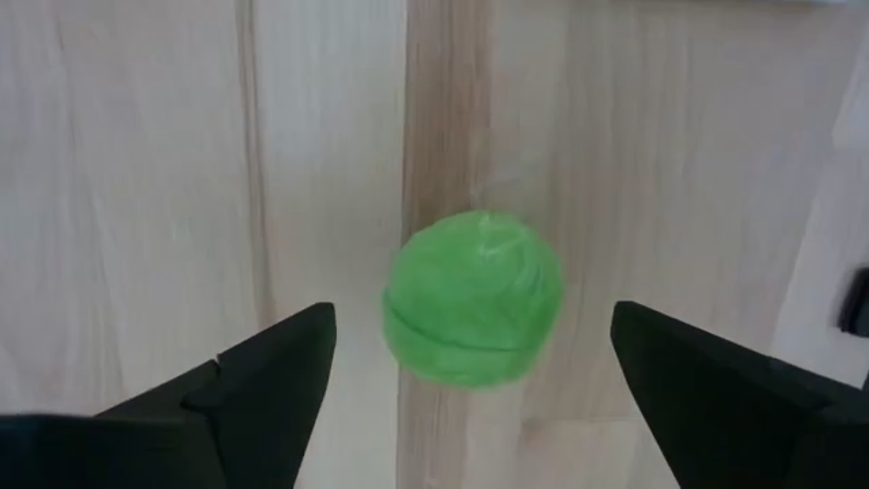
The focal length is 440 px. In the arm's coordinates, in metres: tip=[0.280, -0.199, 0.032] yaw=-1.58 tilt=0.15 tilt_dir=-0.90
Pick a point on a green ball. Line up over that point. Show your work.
Green ball: pixel (473, 299)
Going straight down, the gripper lands at: (478, 325)
Offset right in the image: about -0.002 m
Offset up in the image: about 0.008 m
Image right, in the arm's axes = (cos(yaw), sin(yaw)) = (cos(-1.58), sin(-1.58)) = (-0.009, -1.000)
Image up, in the arm's axes = (-sin(yaw), cos(yaw)) = (1.000, -0.009)
Move = offset right * image right + offset up * image up = -0.002 * (-0.009, -1.000) + 0.008 * (1.000, -0.009) = (0.008, 0.002) m
Goal = tip + move = (0.280, -0.199) + (0.008, 0.002) = (0.288, -0.197) m
Distance to move = sqrt(0.008^2 + 0.002^2) = 0.008 m
Lined up before moving (within 0.02 m)? 0.008 < 0.02, so yes
